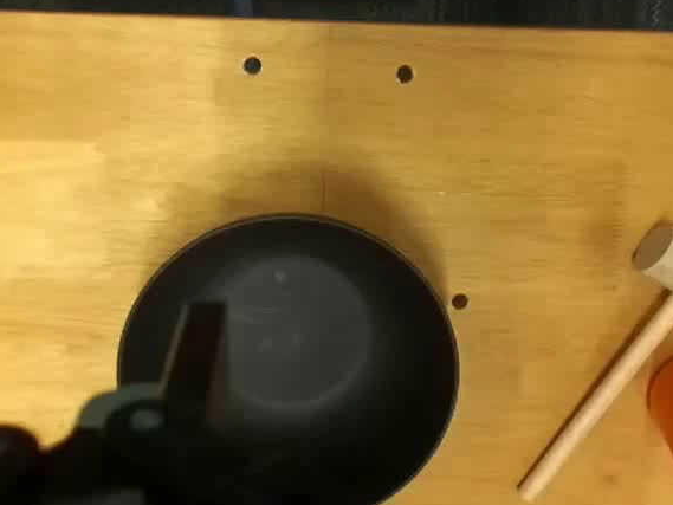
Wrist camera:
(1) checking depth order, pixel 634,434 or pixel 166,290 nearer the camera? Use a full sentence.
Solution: Of pixel 634,434 and pixel 166,290, nearest the camera position is pixel 166,290.
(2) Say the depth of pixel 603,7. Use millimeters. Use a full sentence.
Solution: The camera is separated from pixel 603,7 by 1247 mm.
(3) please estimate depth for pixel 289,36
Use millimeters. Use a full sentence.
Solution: In this image, the depth of pixel 289,36 is roughly 462 mm.
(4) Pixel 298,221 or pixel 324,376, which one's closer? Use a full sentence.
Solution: Looking at pixel 324,376 and pixel 298,221, the camera sits closer to pixel 298,221.
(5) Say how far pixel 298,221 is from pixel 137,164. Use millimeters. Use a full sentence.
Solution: As the crow flies, pixel 298,221 to pixel 137,164 is 106 mm.
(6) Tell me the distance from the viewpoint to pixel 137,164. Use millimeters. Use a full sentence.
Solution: The z-distance from the camera to pixel 137,164 is 478 mm.
